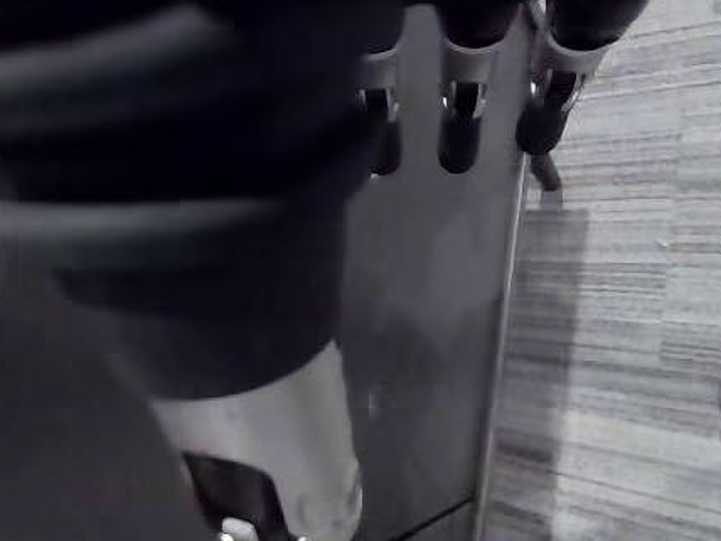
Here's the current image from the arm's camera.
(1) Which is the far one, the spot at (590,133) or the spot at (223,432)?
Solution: The spot at (590,133)
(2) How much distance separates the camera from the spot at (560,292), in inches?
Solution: About 22.9 in
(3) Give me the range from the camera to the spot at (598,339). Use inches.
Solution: About 21.5 in
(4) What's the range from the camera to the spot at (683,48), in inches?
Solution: About 21.9 in
